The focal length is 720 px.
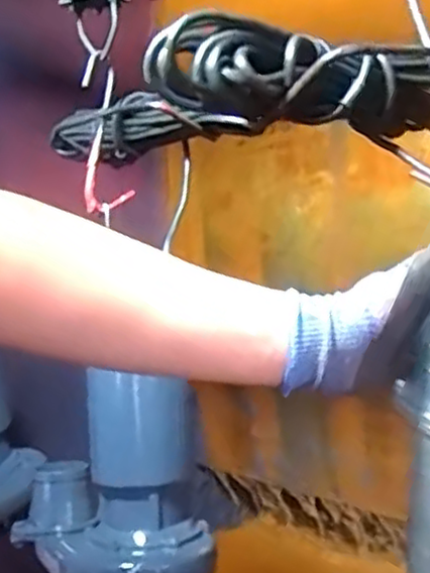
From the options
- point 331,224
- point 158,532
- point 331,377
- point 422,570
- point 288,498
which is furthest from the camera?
point 288,498

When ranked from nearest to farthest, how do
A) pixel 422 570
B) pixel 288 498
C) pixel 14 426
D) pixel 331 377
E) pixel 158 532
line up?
pixel 331 377 < pixel 422 570 < pixel 158 532 < pixel 14 426 < pixel 288 498

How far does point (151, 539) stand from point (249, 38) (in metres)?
0.54

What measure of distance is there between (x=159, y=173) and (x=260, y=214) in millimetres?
248

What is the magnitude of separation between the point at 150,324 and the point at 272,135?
3.649 feet

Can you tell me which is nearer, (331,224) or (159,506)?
(159,506)

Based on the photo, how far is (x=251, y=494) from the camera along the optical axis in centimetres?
191.4

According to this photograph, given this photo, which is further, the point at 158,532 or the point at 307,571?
the point at 307,571

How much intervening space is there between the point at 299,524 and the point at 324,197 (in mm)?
865

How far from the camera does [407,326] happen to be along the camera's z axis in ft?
1.80

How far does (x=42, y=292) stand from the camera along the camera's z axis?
18.46 inches

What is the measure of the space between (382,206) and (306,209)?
181 mm

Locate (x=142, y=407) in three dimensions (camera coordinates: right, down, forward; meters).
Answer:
(-0.082, 0.138, 0.827)

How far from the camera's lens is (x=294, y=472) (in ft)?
5.64

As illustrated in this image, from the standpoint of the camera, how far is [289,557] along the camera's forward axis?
202.8cm

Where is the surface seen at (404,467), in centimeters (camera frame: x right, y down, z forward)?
(39.2, 37.5, 150.1)

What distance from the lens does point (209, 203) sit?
1.71 metres

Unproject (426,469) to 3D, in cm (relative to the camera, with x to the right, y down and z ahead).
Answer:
(15.6, 13.5, 53.5)

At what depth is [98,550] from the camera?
2.635 feet

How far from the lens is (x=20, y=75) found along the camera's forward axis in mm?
1394

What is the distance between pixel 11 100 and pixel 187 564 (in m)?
0.98

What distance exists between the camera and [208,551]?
2.659 ft
